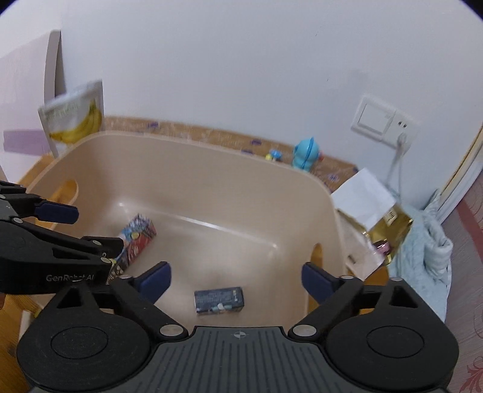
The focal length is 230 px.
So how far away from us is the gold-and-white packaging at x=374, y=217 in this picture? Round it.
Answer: Its depth is about 27 centimetres.
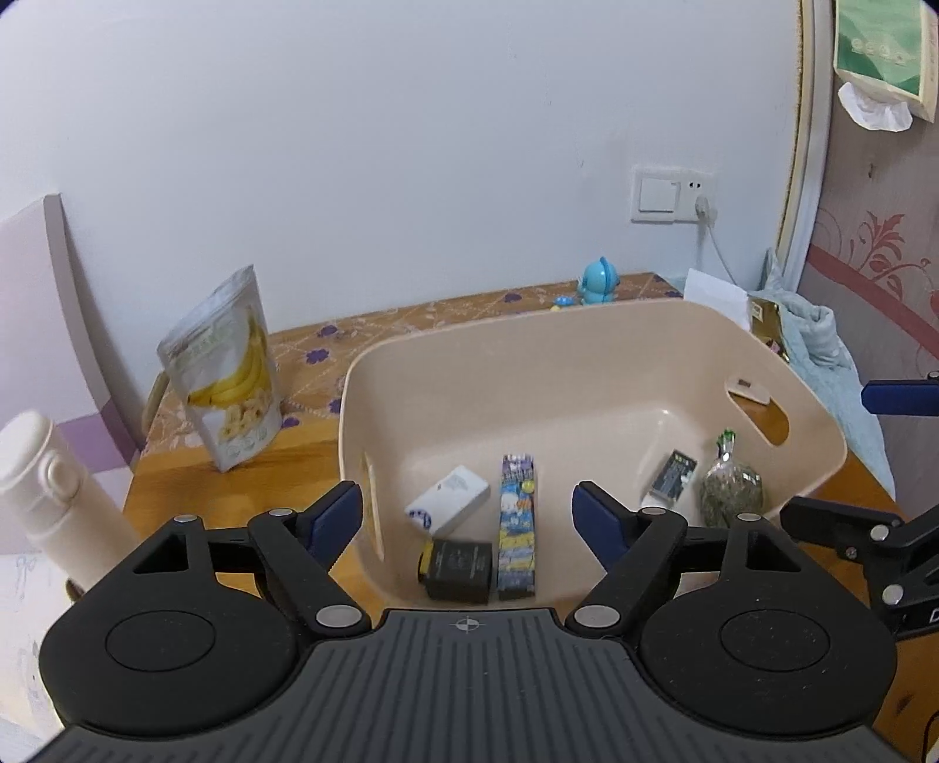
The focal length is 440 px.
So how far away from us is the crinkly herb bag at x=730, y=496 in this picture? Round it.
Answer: Its depth is about 28 centimetres.
